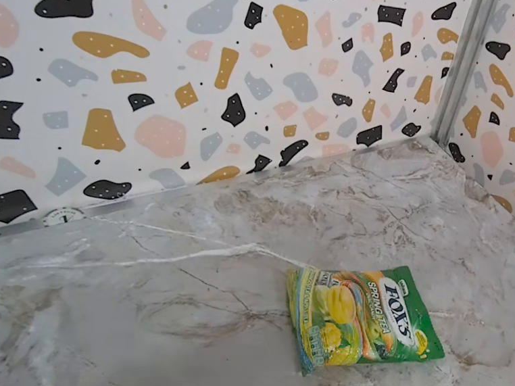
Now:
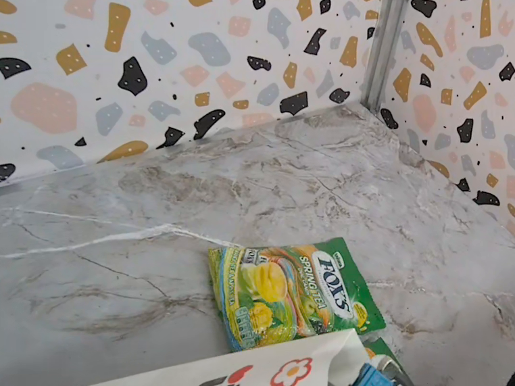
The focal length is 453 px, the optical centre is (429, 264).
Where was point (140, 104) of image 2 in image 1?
[238, 134]
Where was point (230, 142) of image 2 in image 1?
[311, 170]
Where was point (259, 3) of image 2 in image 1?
[347, 46]
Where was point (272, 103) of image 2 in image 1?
[349, 135]
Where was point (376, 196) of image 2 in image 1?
[440, 227]
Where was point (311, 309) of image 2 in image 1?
[376, 333]
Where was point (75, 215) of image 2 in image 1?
[177, 231]
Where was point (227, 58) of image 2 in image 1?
[314, 95]
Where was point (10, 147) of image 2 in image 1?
[130, 168]
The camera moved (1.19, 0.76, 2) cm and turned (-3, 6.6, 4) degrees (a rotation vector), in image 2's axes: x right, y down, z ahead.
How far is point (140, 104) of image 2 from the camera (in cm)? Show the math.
In image 1: (238, 134)
Lens distortion: small, but non-square pixels can throw off triangulation
Depth by eye ≈ 56.4 cm
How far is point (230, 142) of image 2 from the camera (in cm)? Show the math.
In image 1: (311, 170)
Lens distortion: small, but non-square pixels can throw off triangulation
Depth by eye ≈ 64.2 cm
